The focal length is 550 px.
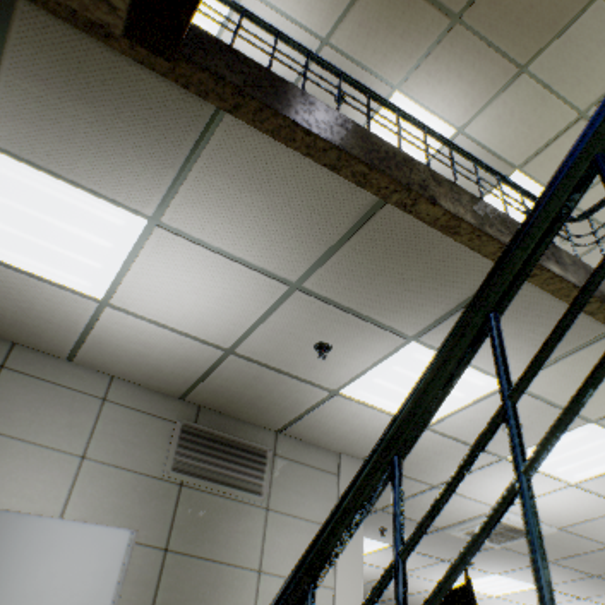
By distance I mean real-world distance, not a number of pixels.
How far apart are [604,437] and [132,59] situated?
194 inches

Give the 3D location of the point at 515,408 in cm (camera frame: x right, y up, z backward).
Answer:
(34, -17, -89)

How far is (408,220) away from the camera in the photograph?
3106 millimetres

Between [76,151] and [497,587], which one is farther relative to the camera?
[497,587]

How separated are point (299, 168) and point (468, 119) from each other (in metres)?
4.33

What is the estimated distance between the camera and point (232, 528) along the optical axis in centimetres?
477

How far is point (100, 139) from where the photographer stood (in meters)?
2.84

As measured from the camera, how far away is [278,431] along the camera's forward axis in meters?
5.44

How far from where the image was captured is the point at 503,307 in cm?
101

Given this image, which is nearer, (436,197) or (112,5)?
(112,5)

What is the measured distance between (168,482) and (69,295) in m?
1.76

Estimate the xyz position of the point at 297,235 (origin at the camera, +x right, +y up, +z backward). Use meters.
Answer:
(-0.03, 0.42, -3.28)

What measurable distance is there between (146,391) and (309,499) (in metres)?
1.80

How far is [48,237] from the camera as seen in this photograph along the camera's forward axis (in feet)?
11.4

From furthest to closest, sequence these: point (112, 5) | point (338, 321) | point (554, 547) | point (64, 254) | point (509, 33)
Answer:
point (554, 547)
point (509, 33)
point (338, 321)
point (64, 254)
point (112, 5)

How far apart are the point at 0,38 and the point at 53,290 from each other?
1.88 metres

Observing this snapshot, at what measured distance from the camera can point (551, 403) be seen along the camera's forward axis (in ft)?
15.2

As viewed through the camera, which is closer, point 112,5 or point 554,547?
point 112,5

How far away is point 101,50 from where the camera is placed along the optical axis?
244 centimetres

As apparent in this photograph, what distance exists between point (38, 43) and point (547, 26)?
513 cm

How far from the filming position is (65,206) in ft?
10.7

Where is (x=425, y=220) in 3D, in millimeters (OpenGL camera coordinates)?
(684, 467, -2980)

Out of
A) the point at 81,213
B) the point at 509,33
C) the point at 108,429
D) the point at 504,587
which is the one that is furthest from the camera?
the point at 504,587
